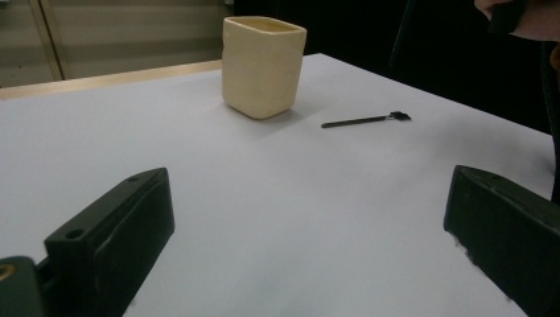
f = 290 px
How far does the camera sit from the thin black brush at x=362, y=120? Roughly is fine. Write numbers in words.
forty-one centimetres

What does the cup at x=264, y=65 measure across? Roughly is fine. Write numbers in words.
ten centimetres

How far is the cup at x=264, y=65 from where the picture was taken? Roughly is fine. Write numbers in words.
thirty-two centimetres

